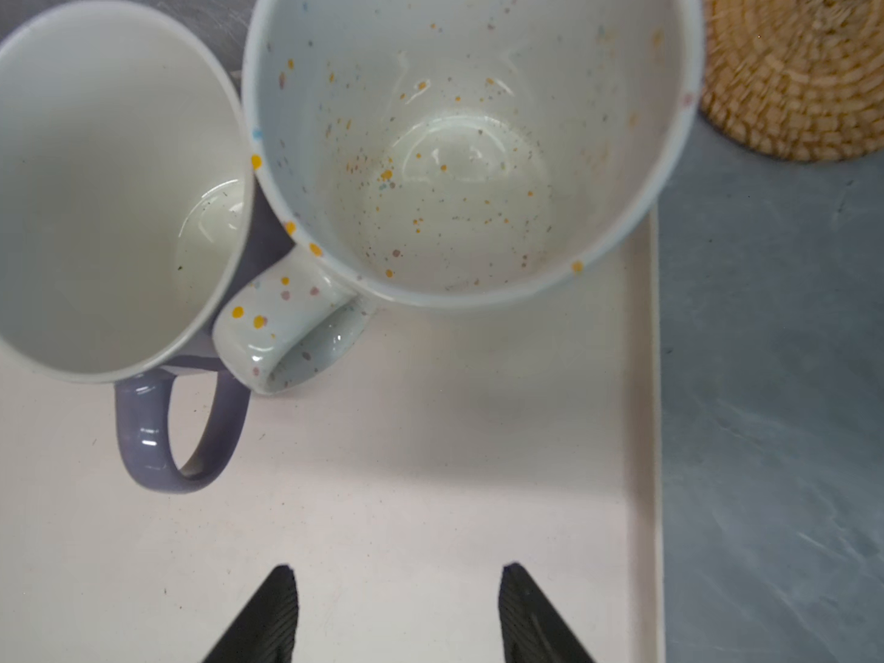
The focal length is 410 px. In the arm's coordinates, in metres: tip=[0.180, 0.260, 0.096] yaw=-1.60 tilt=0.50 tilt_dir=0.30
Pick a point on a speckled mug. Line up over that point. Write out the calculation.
Speckled mug: at (469, 138)
Spot straight below the gripper: (425, 480)
Gap right in the picture ≈ 0.018 m
Gap up in the picture ≈ 0.136 m
Picture right, in the arm's axes = (cos(yaw), sin(yaw)) = (cos(-1.60), sin(-1.60)) = (-0.029, -1.000)
Picture up, in the arm's axes = (-sin(yaw), cos(yaw)) = (1.000, -0.029)
Move = gap right * picture right + gap up * picture up = 0.018 * (-0.029, -1.000) + 0.136 * (1.000, -0.029) = (0.135, -0.022) m
New position = tip + move = (0.180, 0.260) + (0.135, -0.022) = (0.315, 0.238) m
Distance to move = sqrt(0.135^2 + (-0.022)^2) = 0.137 m
Already lined up (within 0.02 m)? 0.137 >= 0.02, so no
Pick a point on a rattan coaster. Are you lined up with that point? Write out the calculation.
Rattan coaster: at (830, 77)
Spot straight below the gripper: (425, 480)
Gap right in the picture ≈ 0.151 m
Gap up in the picture ≈ 0.146 m
Picture right, in the arm's axes = (cos(yaw), sin(yaw)) = (cos(-1.60), sin(-1.60)) = (-0.029, -1.000)
Picture up, in the arm's axes = (-sin(yaw), cos(yaw)) = (1.000, -0.029)
Move = gap right * picture right + gap up * picture up = 0.151 * (-0.029, -1.000) + 0.146 * (1.000, -0.029) = (0.142, -0.155) m
New position = tip + move = (0.180, 0.260) + (0.142, -0.155) = (0.322, 0.105) m
Distance to move = sqrt(0.142^2 + (-0.155)^2) = 0.210 m
Lined up (within 0.02 m)? 0.210 >= 0.02, so no
